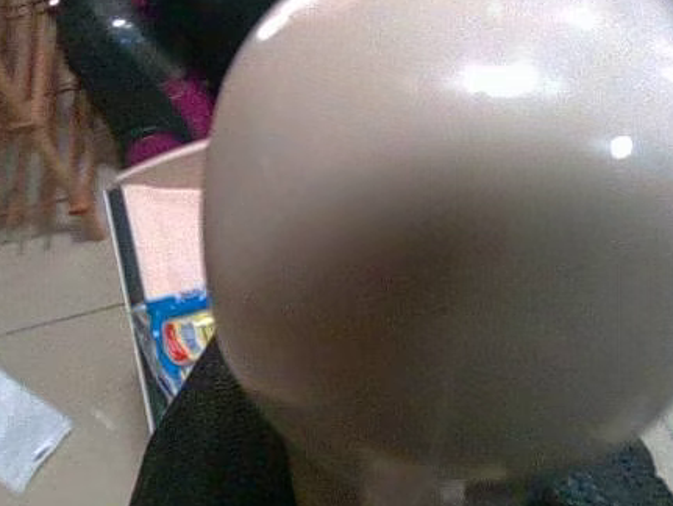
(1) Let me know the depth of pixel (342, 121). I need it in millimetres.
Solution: ~43 millimetres
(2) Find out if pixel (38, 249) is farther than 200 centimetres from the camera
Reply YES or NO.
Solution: NO
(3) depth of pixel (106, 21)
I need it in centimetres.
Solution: ~91.1 centimetres
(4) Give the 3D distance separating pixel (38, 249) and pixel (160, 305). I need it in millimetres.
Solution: ~647 millimetres
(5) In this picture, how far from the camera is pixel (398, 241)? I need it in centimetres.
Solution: ~4.2 centimetres
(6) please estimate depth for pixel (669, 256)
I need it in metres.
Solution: ~0.044 metres
